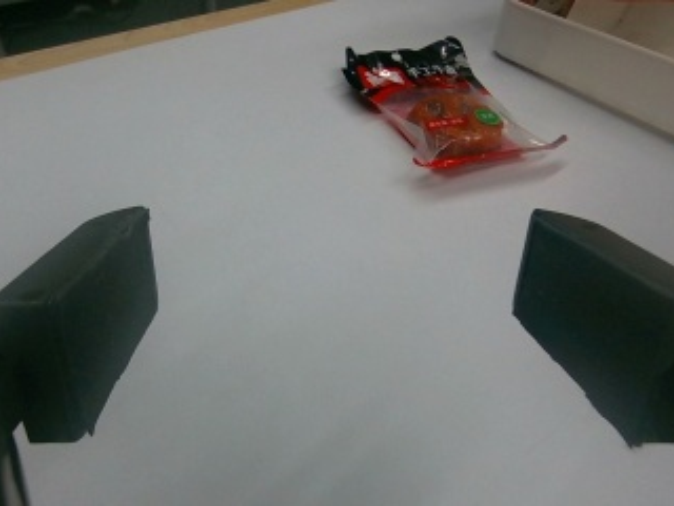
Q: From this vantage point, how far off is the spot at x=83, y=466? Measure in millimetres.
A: 153 millimetres
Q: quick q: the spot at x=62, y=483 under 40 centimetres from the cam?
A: Yes
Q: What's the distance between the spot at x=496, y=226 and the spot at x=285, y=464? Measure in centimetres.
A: 17.8 centimetres
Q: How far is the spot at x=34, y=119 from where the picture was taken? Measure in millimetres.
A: 282 millimetres
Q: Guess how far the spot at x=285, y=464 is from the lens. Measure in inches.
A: 6.5 inches
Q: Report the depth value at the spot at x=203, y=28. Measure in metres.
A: 0.408 metres
